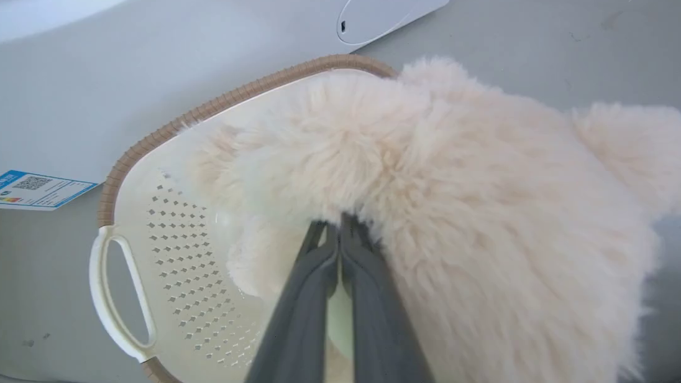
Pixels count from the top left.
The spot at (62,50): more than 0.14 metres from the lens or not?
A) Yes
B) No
A
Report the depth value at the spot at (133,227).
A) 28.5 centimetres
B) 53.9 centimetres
A
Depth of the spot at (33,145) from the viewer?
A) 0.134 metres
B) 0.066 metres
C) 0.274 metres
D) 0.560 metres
C
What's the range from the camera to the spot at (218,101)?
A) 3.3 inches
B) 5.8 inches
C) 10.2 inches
C
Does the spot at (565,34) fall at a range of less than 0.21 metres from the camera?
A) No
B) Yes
A
